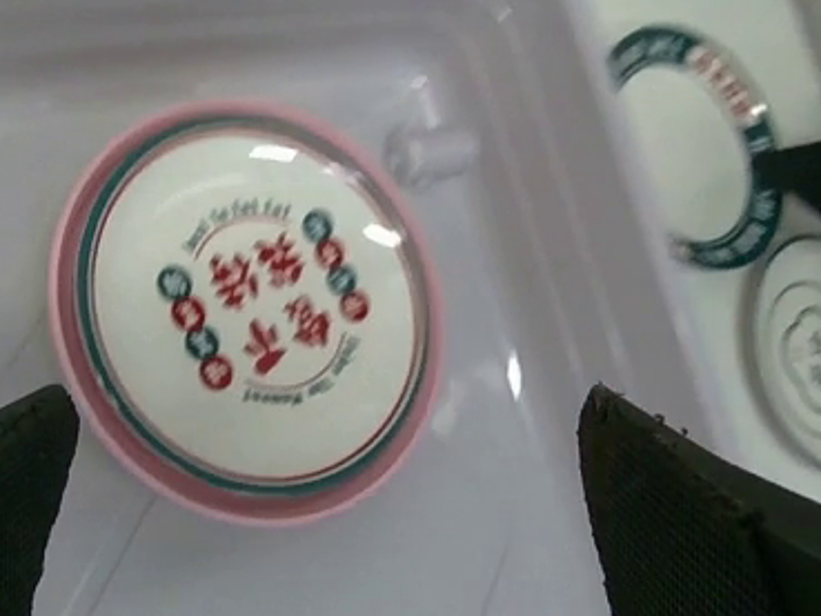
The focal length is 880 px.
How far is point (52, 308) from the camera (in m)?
0.348
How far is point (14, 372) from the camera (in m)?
0.385
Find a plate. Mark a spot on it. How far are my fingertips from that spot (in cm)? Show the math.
Where the fingertips would meet: at (320, 401), depth ≈ 14.9 cm
Plate: at (245, 308), depth ≈ 41.3 cm
Ahead = object depth - fingertip depth = 41.3 - 14.9 = 26.4 cm
Right of the fingertips ≈ -4.6 cm
Down from the fingertips ≈ -1.5 cm
Distance = sqrt(ahead^2 + right^2 + down^2) = sqrt(26.4^2 + (-4.6)^2 + (-1.5)^2) = 26.8 cm
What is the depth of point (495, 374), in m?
0.502
